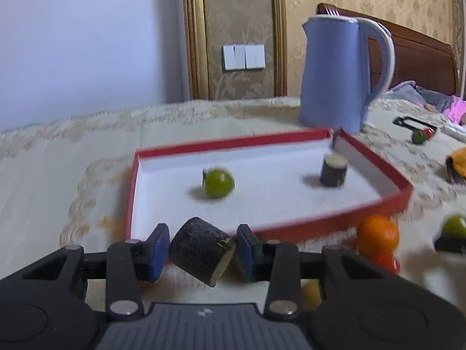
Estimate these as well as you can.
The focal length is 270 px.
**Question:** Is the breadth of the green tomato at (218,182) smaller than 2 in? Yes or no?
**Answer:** yes

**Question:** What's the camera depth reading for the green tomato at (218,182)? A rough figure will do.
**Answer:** roughly 12 in

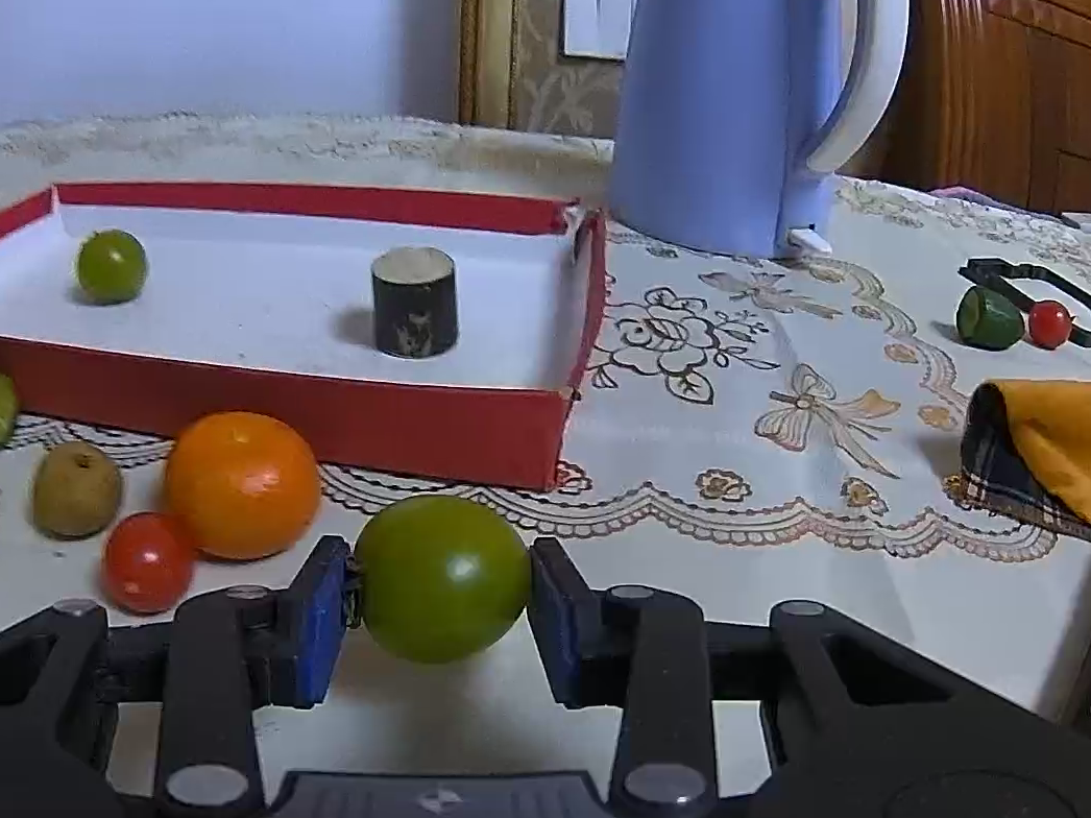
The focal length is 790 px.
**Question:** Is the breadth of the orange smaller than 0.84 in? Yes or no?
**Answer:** no

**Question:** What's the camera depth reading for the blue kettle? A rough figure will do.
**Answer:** roughly 16 in

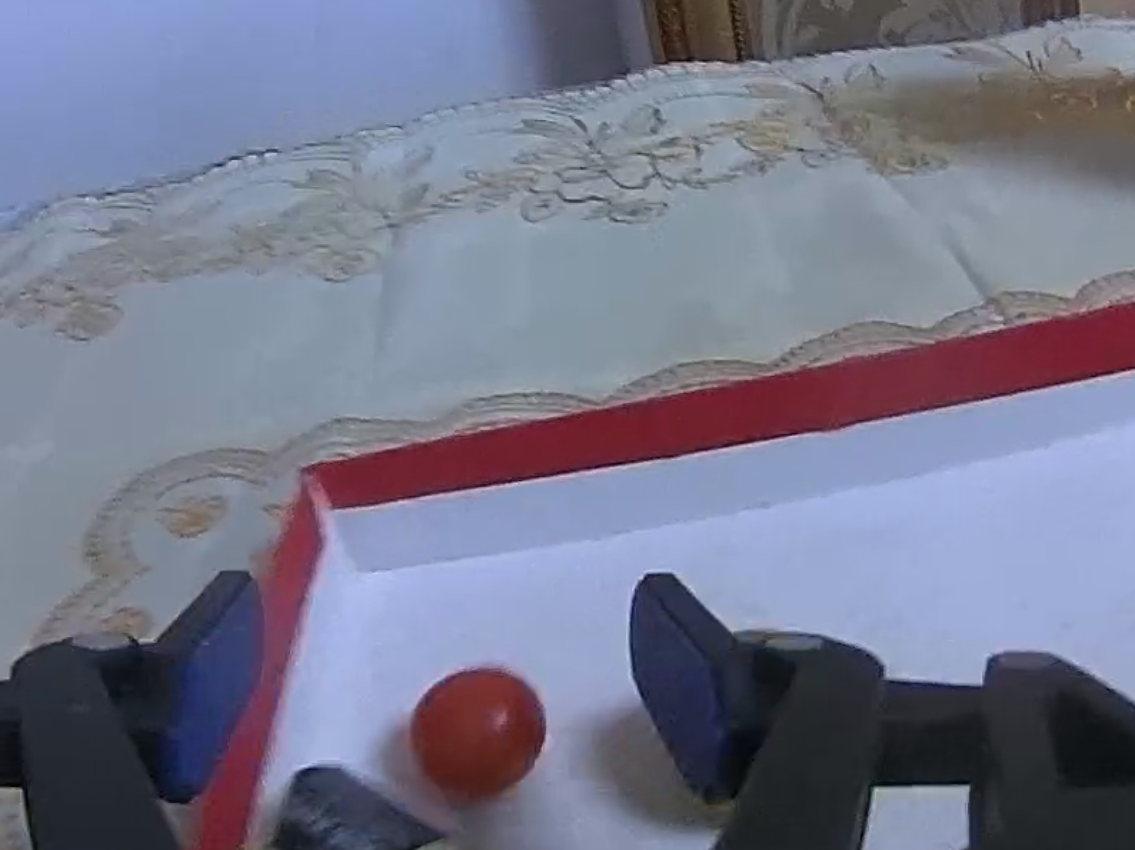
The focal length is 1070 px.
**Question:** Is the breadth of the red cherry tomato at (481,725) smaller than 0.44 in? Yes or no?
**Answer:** no

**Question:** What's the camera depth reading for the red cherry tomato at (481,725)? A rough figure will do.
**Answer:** roughly 8 in

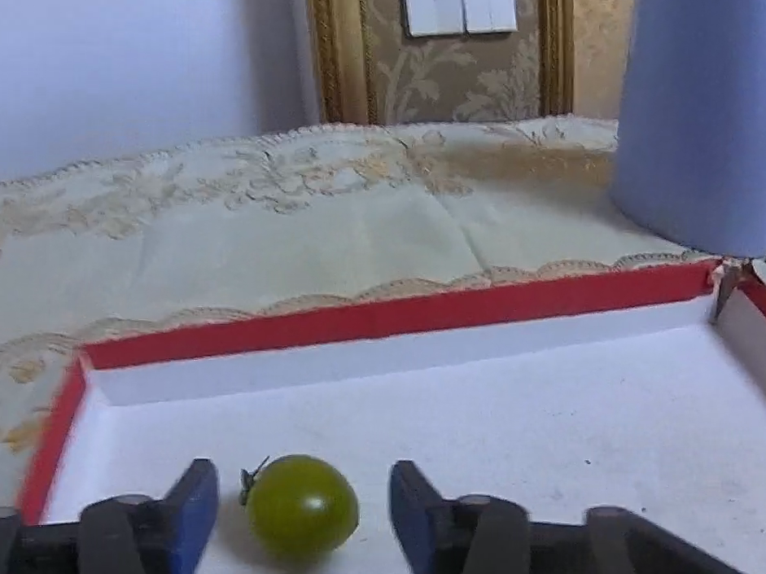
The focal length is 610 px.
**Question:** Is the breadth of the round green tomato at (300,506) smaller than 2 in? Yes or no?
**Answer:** yes

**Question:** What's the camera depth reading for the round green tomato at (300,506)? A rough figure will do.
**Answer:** roughly 7 in

